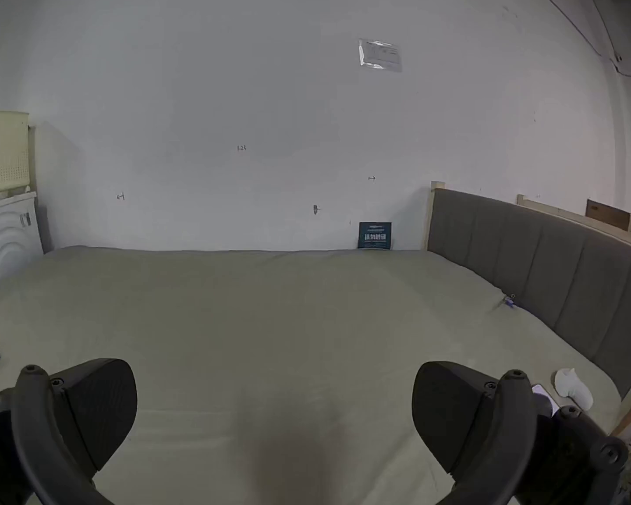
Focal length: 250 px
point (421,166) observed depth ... 1.191 meters
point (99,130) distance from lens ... 0.830 meters
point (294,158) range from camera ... 1.077 meters
